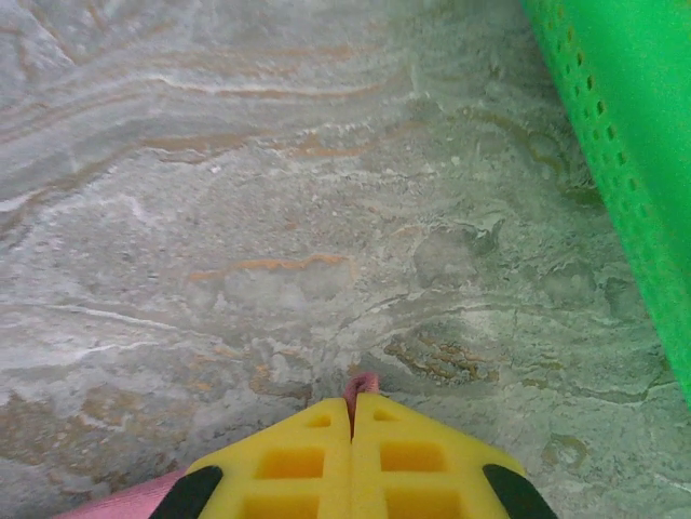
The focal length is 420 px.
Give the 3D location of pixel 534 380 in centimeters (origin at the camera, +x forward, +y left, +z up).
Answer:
(14.6, -6.6, -4.2)

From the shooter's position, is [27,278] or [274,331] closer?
[274,331]

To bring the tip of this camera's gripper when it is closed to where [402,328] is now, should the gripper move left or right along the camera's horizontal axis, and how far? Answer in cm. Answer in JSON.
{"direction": "right", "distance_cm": 1.9}

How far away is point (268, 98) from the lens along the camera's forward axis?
0.576ft

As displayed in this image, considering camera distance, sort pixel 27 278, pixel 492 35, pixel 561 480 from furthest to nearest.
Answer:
pixel 27 278 > pixel 492 35 > pixel 561 480

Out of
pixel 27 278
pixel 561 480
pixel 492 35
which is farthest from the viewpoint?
pixel 27 278

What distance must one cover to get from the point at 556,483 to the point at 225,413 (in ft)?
0.400

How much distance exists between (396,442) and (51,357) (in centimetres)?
17.2

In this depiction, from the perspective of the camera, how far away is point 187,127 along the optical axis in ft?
0.593

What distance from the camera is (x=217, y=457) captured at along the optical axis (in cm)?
6.6

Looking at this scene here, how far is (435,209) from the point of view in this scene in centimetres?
15.9

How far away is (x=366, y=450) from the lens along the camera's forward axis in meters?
0.068

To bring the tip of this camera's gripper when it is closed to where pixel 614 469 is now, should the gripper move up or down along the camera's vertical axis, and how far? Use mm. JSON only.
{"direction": "down", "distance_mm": 35}

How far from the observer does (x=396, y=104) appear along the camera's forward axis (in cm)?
16.6

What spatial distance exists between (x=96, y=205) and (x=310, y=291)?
4.11 inches

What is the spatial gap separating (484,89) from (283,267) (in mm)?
104

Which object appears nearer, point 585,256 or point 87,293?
point 585,256

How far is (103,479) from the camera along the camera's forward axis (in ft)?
0.556

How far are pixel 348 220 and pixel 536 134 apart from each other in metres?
0.077

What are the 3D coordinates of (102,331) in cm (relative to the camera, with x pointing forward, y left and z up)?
(17.7, 10.3, -3.0)

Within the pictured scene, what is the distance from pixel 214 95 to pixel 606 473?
206 mm

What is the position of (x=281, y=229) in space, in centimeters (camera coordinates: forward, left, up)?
(16.8, 2.6, 1.2)

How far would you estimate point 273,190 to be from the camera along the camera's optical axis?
17.1 centimetres

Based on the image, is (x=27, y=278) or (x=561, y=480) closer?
(x=561, y=480)

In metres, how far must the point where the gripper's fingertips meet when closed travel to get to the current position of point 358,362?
0.064

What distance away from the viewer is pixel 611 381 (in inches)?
5.61

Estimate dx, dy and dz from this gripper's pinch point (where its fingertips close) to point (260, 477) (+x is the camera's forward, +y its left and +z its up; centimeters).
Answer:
(-2.6, 1.5, 0.0)
